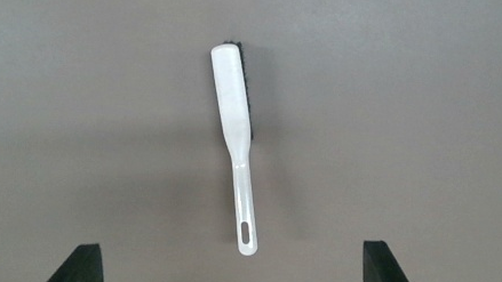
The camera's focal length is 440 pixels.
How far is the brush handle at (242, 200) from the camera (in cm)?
59.0
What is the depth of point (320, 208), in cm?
64.2
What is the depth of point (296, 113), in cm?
63.4
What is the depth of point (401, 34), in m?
0.618
